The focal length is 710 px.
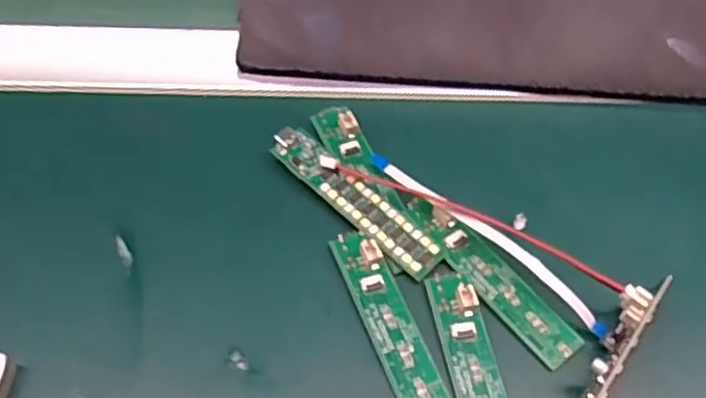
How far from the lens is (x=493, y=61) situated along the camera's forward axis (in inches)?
13.17

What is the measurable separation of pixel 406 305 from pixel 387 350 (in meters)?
0.019

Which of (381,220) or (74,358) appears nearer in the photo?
(74,358)

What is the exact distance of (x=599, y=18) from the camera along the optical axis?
1.177 ft

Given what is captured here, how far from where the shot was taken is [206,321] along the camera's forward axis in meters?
0.260

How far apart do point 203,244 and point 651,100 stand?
0.701 feet

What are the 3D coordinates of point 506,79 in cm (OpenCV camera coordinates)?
(7.1, -5.5, 32.9)

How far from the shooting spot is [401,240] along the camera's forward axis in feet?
0.916

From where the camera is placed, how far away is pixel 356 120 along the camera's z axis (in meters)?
0.308

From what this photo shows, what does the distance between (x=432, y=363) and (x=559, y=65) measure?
0.163 meters

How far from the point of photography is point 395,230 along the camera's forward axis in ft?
0.924

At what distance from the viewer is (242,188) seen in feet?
0.967

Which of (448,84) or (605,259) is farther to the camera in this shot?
(448,84)

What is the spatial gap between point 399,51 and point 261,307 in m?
0.142

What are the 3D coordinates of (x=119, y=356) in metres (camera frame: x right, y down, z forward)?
(-0.083, 0.055, 0.251)

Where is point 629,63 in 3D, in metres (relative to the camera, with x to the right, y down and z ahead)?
(0.132, -0.064, 0.339)

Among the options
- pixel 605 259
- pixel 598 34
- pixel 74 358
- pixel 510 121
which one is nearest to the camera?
pixel 74 358

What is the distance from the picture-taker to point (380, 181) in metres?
0.293

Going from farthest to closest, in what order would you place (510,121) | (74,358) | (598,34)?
(598,34) > (510,121) > (74,358)

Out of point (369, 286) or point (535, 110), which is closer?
point (369, 286)

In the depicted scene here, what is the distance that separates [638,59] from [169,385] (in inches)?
10.14

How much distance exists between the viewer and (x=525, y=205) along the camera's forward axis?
29.5cm

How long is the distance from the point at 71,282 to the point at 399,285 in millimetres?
123
